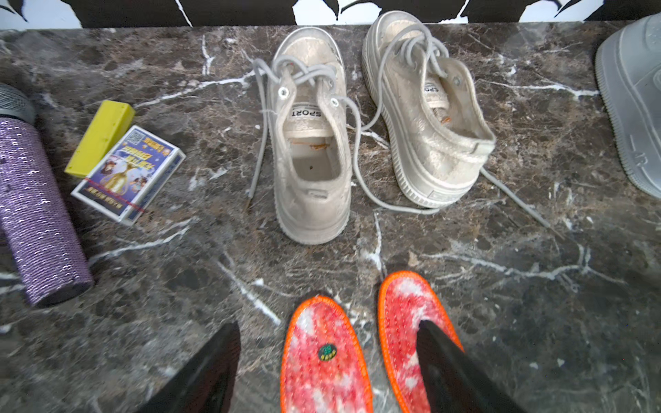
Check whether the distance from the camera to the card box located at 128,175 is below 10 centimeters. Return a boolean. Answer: false
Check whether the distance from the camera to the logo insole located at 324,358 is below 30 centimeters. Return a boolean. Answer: true
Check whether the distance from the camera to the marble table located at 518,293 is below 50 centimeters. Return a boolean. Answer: true
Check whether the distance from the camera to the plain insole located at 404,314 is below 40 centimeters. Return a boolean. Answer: true
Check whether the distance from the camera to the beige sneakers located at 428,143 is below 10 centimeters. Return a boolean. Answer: false
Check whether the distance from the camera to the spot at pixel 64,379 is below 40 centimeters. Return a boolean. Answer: true
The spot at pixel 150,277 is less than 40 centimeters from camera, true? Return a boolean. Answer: true
